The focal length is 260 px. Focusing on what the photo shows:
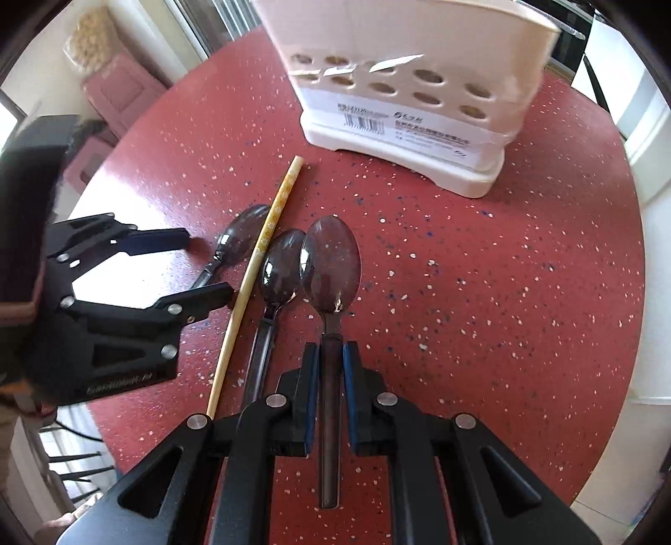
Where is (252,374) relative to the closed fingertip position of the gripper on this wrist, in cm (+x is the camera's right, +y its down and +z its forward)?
(-4.5, 1.4, 1.0)

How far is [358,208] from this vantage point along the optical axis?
0.163 metres

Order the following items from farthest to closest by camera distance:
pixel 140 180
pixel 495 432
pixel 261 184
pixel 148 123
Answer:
1. pixel 148 123
2. pixel 140 180
3. pixel 261 184
4. pixel 495 432

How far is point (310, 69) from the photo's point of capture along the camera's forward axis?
103 mm

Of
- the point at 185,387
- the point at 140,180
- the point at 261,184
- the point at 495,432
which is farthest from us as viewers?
the point at 140,180

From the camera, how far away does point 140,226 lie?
20.9 cm

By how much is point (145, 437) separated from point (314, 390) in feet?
0.624

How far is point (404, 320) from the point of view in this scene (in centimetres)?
14.0

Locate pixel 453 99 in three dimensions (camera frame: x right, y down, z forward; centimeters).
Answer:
(5.6, -8.4, 8.3)

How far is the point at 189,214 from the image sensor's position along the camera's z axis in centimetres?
19.5

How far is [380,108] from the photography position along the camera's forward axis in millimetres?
112

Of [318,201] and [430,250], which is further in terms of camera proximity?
[318,201]

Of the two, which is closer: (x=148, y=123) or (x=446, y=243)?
(x=446, y=243)

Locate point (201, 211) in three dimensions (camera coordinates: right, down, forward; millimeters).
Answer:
(-108, -64, 193)

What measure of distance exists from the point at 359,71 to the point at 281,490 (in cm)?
24.3

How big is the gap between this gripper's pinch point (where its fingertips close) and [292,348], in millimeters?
30

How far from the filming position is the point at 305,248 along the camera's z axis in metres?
0.134

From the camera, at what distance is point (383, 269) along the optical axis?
0.150 m

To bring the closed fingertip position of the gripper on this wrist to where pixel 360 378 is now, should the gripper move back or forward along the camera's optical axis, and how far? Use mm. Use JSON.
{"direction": "back", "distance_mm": 40}

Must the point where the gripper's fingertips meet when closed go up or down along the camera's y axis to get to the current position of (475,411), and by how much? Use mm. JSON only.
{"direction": "down", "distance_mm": 34}

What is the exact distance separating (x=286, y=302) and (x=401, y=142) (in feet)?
0.384

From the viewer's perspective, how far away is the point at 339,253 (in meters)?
0.131

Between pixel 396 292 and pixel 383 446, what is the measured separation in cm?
9.3

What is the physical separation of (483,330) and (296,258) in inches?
4.59

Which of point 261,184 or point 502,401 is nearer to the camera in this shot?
point 502,401

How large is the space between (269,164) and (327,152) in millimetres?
49

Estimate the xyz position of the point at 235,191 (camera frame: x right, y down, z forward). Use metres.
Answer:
(-0.075, -0.077, 0.190)
